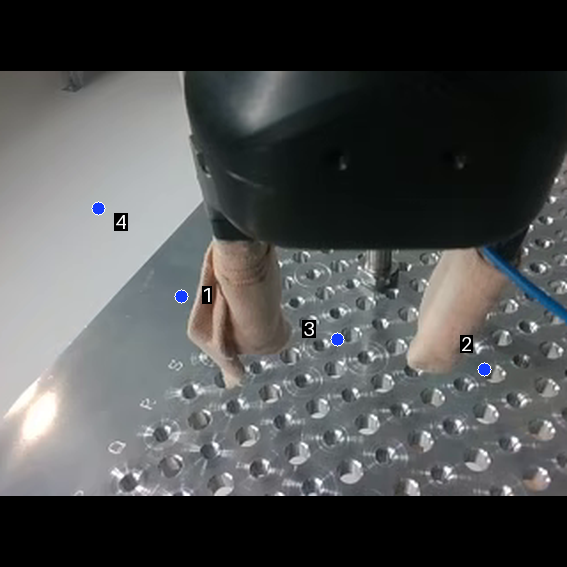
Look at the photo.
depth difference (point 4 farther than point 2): 129.3 cm
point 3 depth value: 23.0 cm
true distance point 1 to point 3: 7.8 cm
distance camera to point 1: 25.7 cm
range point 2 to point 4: 143.7 cm
